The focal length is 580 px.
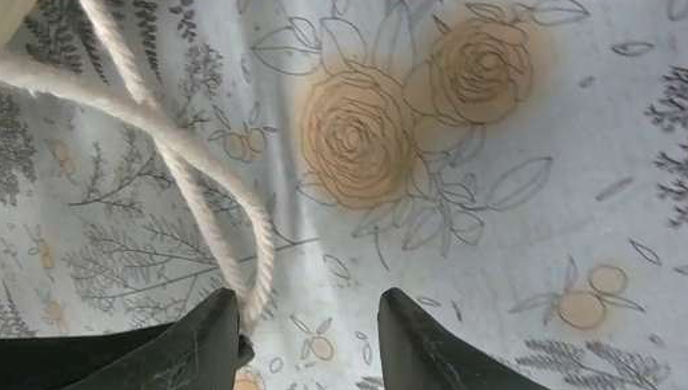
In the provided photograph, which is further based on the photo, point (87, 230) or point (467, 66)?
point (87, 230)

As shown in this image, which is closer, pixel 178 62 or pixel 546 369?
pixel 546 369

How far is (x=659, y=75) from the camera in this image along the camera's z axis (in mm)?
130

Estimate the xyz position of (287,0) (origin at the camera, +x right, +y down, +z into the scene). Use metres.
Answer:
(-0.017, -0.057, 0.173)

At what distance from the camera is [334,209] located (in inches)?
7.24

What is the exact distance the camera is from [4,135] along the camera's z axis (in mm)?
275

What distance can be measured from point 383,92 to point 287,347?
10.2cm

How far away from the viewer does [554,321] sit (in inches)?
6.14

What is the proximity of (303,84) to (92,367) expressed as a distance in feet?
0.333

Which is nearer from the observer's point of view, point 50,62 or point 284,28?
point 284,28

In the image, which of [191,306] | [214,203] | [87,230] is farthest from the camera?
[87,230]

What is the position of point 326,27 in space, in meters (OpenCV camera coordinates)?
(-0.005, -0.048, 0.169)

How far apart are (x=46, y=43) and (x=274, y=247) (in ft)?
0.444

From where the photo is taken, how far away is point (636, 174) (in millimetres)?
137

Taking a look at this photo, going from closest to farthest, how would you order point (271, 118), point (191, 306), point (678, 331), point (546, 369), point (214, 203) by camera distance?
1. point (678, 331)
2. point (546, 369)
3. point (271, 118)
4. point (214, 203)
5. point (191, 306)

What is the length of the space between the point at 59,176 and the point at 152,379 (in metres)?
0.208

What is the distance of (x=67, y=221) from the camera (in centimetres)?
26.6

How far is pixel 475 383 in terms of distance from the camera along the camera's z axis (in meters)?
0.083

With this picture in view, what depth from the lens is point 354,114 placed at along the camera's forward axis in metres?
0.172

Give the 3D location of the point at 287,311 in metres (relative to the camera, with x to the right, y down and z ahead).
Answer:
(-0.021, 0.042, 0.207)

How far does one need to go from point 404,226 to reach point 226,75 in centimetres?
7.8

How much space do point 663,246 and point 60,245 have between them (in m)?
0.254

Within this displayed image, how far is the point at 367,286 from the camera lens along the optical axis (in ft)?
0.607
